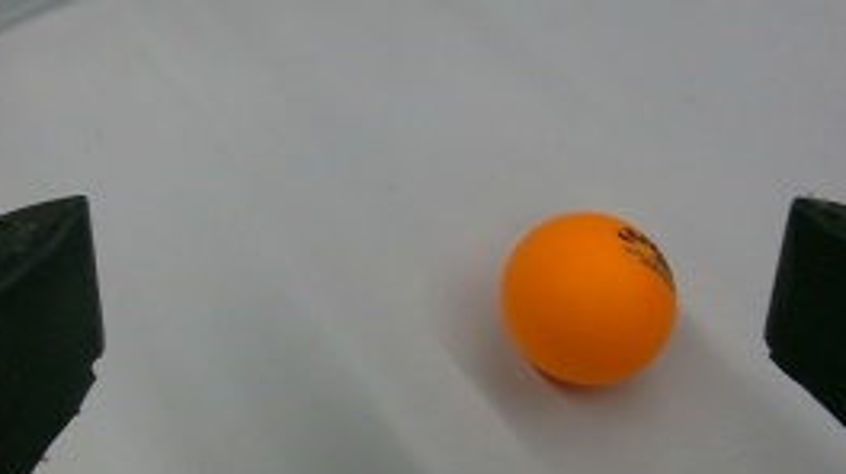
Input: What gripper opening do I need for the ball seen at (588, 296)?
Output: Around 1.5 inches, I'd say.
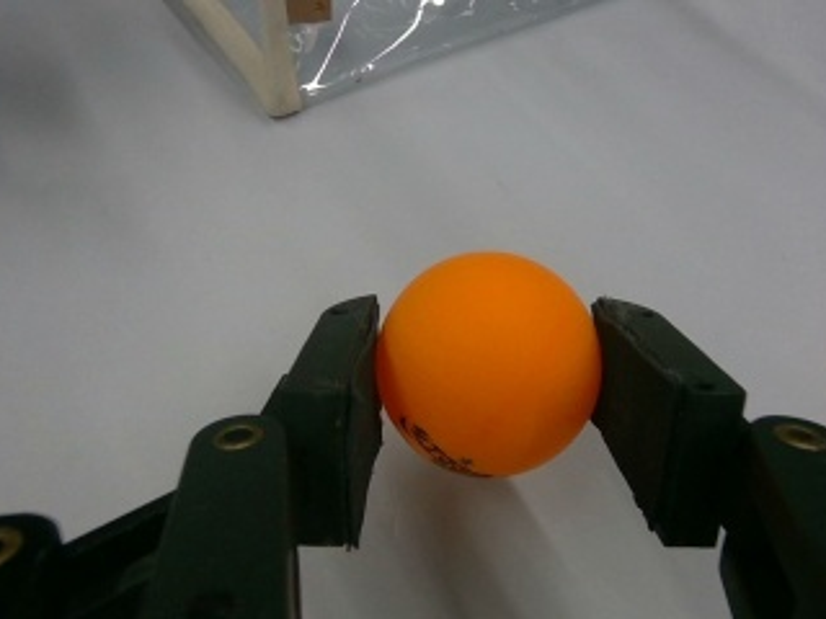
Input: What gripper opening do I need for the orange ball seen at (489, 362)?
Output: Around 1.3 inches, I'd say.
